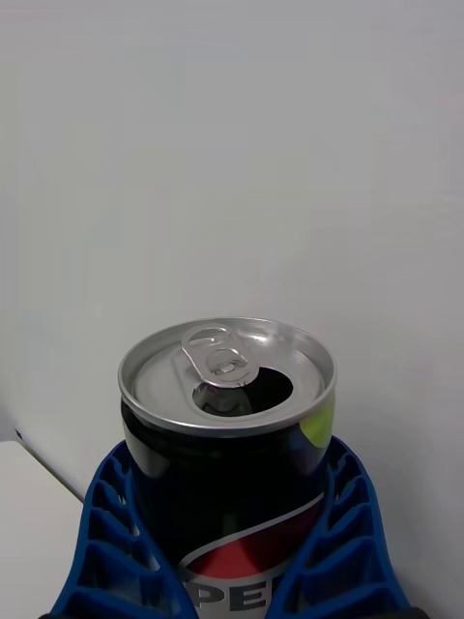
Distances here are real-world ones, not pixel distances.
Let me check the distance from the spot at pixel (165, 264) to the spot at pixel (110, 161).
3.0 inches.
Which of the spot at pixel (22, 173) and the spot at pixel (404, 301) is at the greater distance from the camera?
The spot at pixel (22, 173).
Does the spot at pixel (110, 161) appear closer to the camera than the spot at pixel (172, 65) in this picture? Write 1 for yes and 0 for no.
0
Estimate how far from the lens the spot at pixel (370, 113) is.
5.4 inches.
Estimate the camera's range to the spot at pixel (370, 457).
7.4 inches.
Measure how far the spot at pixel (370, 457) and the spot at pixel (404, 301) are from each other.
3.3 inches.
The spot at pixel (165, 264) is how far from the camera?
9.5 inches.
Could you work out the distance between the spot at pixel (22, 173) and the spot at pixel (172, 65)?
8.2 inches.
